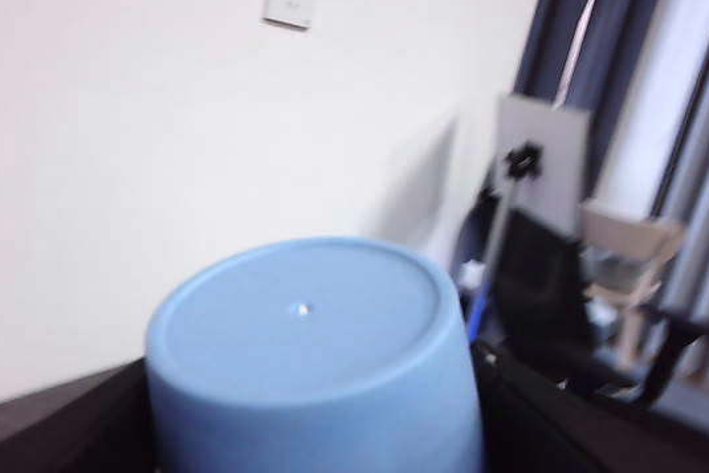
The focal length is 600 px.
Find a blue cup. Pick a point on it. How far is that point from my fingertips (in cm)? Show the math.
Where the fingertips would meet: at (320, 361), depth ≈ 13.3 cm
Blue cup: at (313, 388), depth ≈ 8.7 cm
Ahead = object depth − fingertip depth = 8.7 − 13.3 = -4.6 cm
Right of the fingertips ≈ -0.1 cm
Down from the fingertips ≈ -0.5 cm
Distance = √(ahead² + right² + down²) = √((-4.6)² + (-0.1)² + (-0.5)²) = 4.6 cm
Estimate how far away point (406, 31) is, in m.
1.008
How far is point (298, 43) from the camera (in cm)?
84.9
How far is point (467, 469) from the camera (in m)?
0.099
